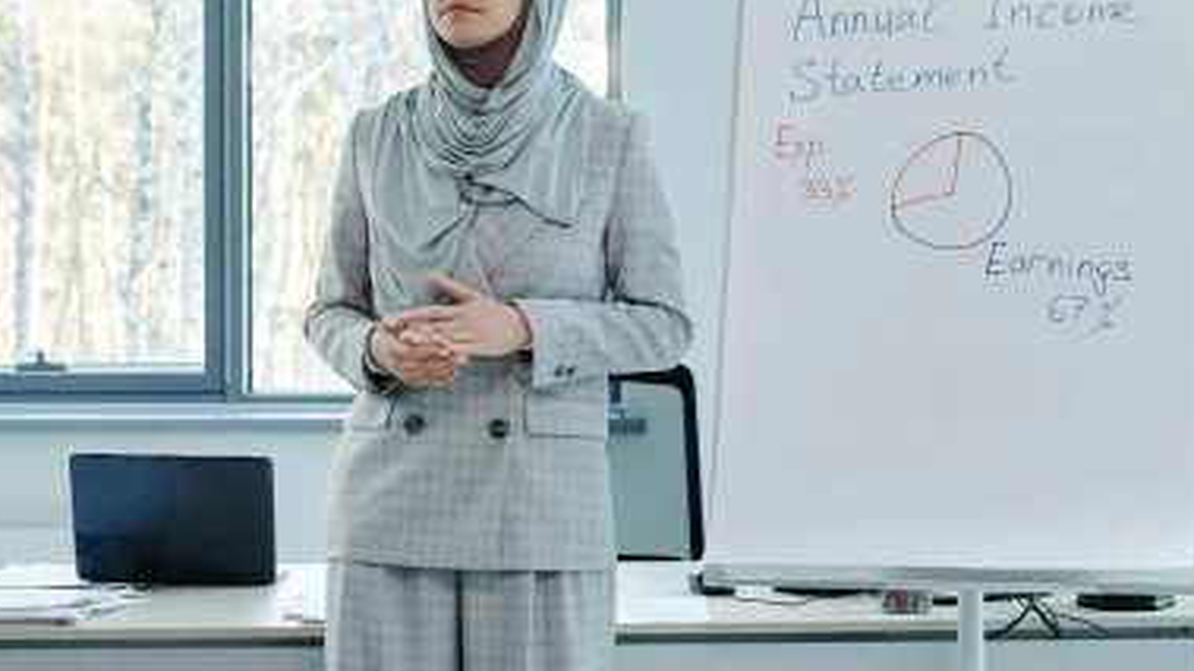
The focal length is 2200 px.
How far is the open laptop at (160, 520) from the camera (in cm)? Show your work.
Opposite edges: (71, 520), (275, 520)
Real span ≈ 33.5 cm
Apparent span = 275 − 71 = 204 px
Distance = focal length × real span ÷ apparent span = 2200 × 33.5 ÷ 204 = 361.3 cm
